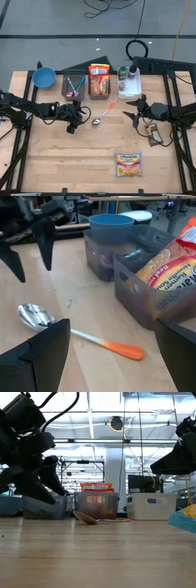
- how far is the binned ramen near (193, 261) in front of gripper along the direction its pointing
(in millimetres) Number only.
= 183
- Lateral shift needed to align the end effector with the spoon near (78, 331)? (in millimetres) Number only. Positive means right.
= -37
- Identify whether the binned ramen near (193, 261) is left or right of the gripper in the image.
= right
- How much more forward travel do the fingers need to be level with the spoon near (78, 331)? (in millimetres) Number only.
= 137
